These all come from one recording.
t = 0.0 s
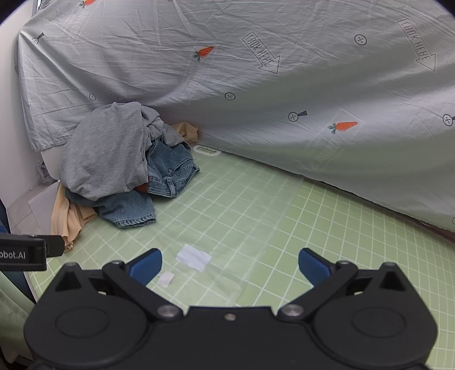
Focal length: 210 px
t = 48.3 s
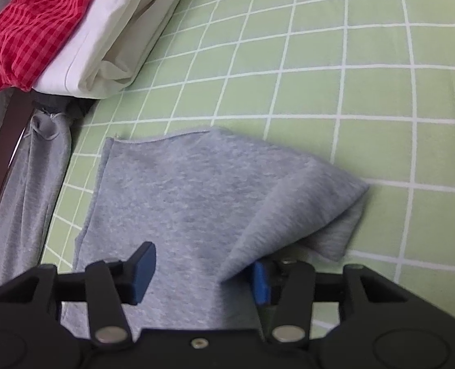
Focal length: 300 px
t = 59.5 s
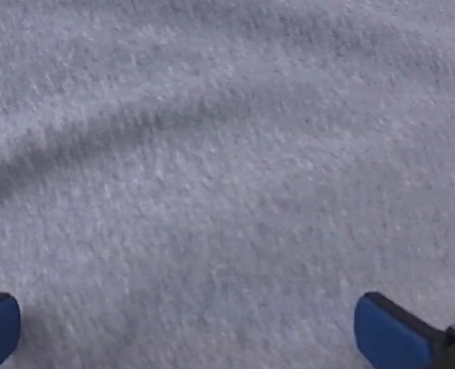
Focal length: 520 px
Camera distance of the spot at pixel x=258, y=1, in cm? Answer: 21.8
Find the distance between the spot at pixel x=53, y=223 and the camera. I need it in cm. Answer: 17.1
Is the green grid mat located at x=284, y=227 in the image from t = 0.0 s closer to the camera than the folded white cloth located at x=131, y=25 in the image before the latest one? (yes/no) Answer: no
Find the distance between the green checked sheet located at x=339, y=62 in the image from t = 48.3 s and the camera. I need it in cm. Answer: 18.1
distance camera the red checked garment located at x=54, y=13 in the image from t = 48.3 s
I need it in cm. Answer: 28.0
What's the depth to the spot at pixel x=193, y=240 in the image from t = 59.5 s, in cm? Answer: 17.3
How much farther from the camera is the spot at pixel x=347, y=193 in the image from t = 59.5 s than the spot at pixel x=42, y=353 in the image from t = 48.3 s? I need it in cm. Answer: 14.2
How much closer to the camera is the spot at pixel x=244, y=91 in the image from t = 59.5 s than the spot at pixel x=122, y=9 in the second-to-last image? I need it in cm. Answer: 5.2
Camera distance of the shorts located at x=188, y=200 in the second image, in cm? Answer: 19.6
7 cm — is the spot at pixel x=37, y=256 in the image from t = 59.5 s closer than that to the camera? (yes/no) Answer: no
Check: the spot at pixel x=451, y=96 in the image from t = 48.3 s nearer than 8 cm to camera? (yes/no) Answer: no
